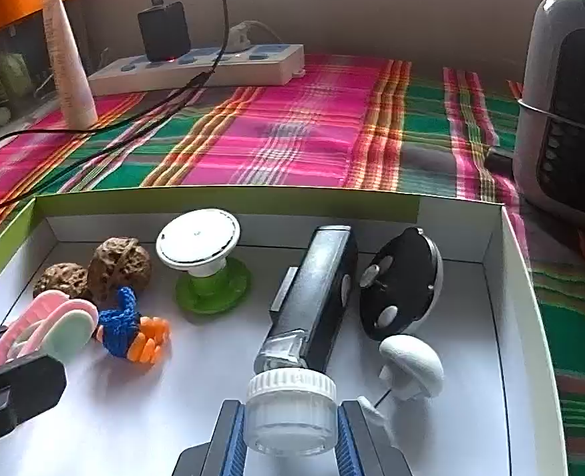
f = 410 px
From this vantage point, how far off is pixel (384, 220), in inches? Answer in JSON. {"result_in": 6.9}
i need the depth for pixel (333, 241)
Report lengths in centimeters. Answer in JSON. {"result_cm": 15.8}
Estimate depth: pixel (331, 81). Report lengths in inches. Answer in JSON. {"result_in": 15.1}
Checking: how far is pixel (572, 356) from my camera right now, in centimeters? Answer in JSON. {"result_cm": 14.0}
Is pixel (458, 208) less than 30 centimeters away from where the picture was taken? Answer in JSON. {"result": true}
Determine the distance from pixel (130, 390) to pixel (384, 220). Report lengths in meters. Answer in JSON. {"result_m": 0.126}
